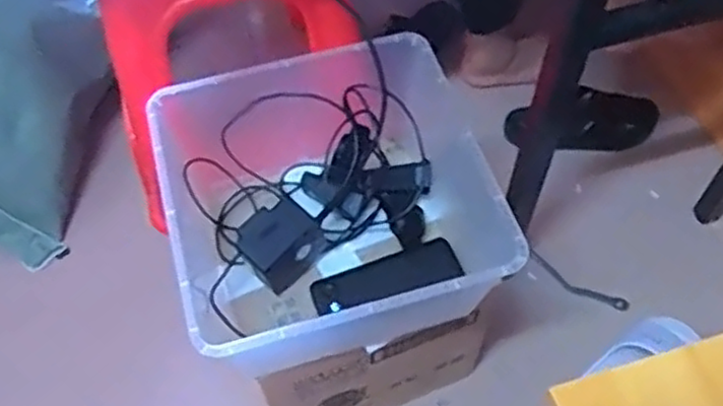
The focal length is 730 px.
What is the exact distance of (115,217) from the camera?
136.0 cm

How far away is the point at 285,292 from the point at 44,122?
628 mm

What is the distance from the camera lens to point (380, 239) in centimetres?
82.4

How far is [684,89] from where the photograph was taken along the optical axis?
1.156 metres

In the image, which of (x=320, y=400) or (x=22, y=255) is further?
(x=22, y=255)

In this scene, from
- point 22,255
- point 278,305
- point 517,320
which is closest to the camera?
point 278,305

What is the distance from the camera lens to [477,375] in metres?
1.034

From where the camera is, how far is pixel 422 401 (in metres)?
1.006

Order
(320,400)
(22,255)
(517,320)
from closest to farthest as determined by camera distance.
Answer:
(320,400) → (517,320) → (22,255)

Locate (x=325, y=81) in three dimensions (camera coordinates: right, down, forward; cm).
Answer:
(-4.0, -13.4, 80.6)

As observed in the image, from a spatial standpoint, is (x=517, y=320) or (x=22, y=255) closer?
(x=517, y=320)

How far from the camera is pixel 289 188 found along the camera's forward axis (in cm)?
83.9

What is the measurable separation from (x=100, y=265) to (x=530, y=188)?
2.907ft

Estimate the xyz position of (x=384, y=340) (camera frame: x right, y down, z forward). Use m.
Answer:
(0.024, 0.142, 0.748)

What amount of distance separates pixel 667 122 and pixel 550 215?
292 millimetres

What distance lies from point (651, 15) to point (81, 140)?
916 mm

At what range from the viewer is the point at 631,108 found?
120.5 cm

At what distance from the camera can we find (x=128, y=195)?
134.0 centimetres

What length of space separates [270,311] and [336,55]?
285 mm

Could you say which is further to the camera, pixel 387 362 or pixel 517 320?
pixel 517 320

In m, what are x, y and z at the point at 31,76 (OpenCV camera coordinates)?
(-0.515, -0.198, 1.137)

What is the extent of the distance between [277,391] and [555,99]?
421 mm

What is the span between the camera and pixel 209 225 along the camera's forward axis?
806 millimetres
